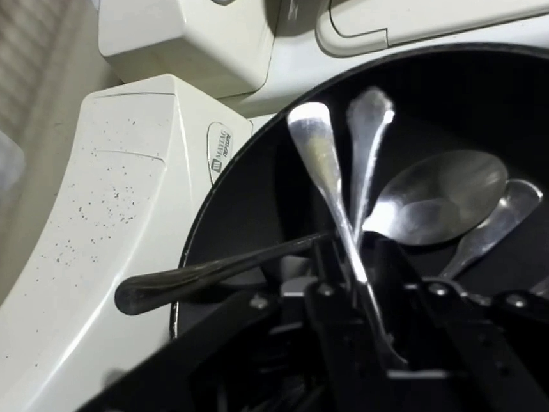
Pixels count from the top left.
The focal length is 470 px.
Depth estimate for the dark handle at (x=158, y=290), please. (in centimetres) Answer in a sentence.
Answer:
The z-distance from the camera to the dark handle at (x=158, y=290) is 22 centimetres.
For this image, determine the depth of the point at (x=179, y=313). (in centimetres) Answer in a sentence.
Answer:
The point at (x=179, y=313) lies at roughly 22 centimetres from the camera.
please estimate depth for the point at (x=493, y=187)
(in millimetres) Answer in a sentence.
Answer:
The depth of the point at (x=493, y=187) is 192 millimetres.
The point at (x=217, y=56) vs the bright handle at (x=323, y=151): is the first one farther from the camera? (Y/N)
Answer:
Y.
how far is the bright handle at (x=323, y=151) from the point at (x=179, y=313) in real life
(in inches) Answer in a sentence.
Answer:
From the point at (x=179, y=313) to the bright handle at (x=323, y=151) it is 4 inches.
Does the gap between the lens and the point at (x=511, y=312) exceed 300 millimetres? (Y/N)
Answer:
N.
